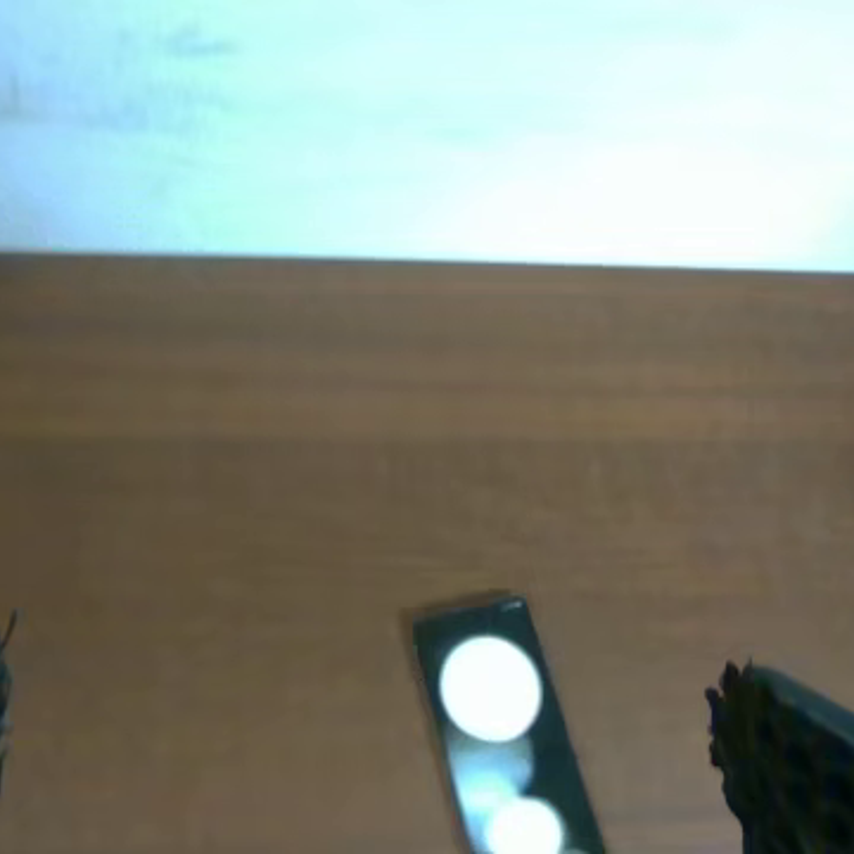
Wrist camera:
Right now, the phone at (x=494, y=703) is 35.7 cm from the gripper tips.
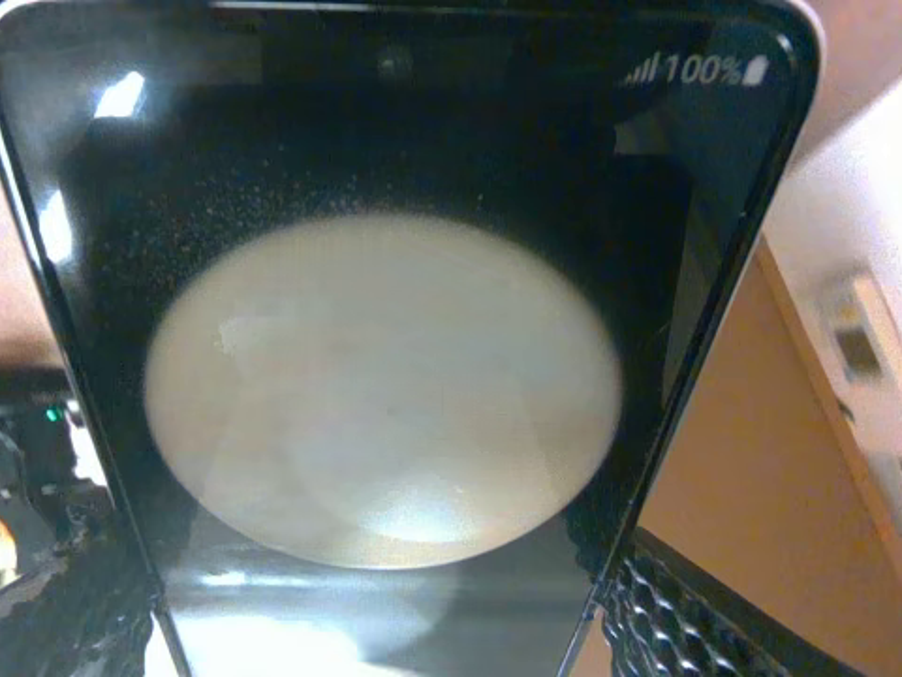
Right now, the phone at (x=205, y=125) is 6.8 cm from the gripper tips.
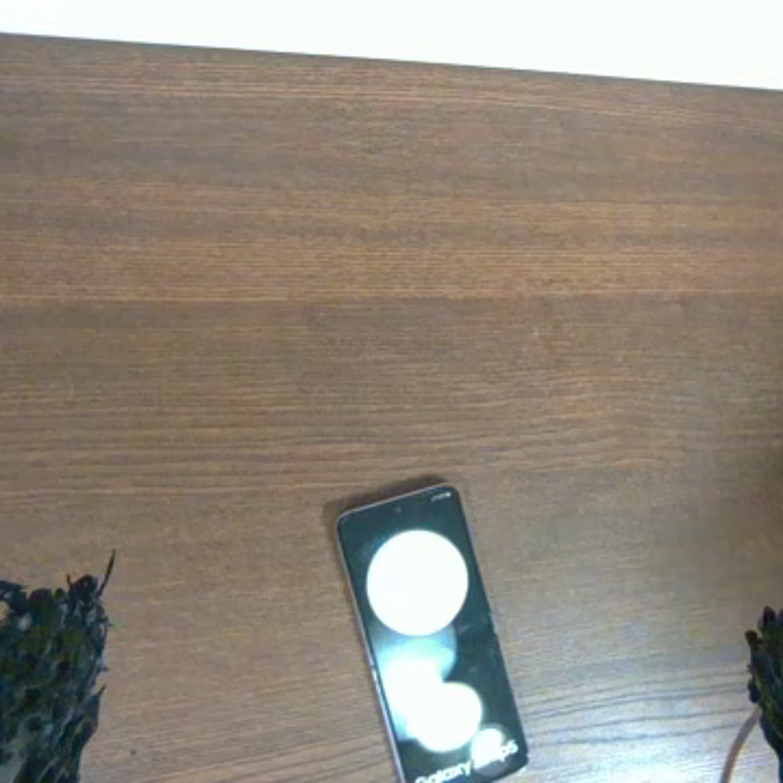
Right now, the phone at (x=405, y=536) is 30.0 cm from the gripper tips.
